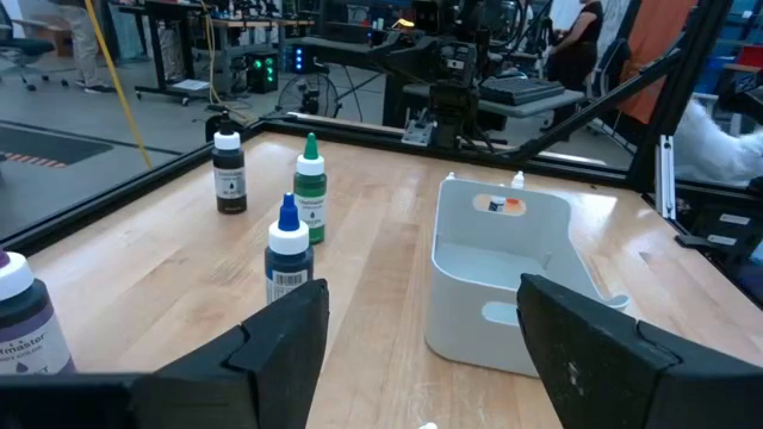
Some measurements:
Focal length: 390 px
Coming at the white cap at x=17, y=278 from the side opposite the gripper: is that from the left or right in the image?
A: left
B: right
A
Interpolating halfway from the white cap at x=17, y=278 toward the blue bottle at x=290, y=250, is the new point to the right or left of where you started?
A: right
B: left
A
